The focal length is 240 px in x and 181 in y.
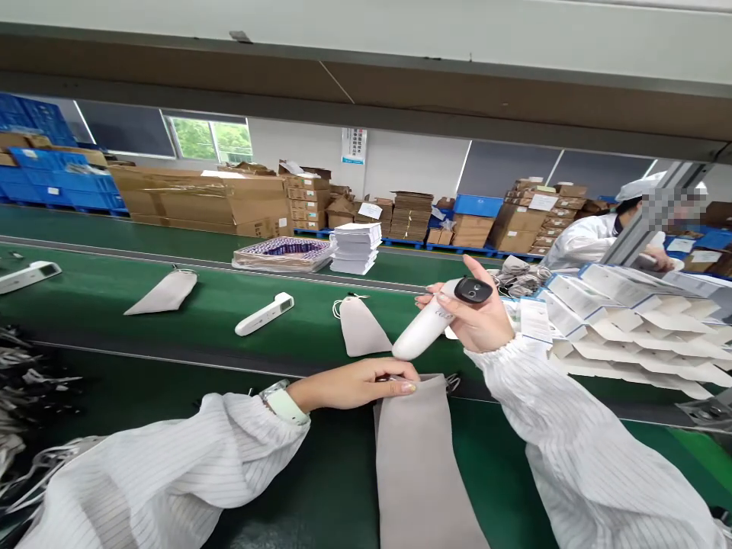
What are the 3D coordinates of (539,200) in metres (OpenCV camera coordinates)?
(2.062, -1.167, 2.608)

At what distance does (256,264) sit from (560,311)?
0.773m

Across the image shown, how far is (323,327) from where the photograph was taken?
1.528 feet

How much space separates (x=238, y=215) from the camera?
1.092 metres

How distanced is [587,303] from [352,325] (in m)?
0.455

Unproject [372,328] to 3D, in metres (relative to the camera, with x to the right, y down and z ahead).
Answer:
(0.013, 0.132, 0.443)

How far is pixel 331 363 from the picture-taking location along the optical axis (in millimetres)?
380

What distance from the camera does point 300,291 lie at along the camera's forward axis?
639mm

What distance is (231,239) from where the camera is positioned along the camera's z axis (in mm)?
1198

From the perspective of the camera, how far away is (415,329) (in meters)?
0.259

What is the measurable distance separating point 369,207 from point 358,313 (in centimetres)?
291.4

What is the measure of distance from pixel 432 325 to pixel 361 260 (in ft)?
1.554

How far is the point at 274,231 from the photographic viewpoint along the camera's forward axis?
1.375 metres

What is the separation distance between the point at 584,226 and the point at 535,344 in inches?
39.33

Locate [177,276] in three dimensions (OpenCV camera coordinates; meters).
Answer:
(-0.430, 0.005, 0.607)

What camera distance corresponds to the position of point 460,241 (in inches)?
124.96

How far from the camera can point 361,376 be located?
0.802 feet

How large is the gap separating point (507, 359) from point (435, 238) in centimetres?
330.0
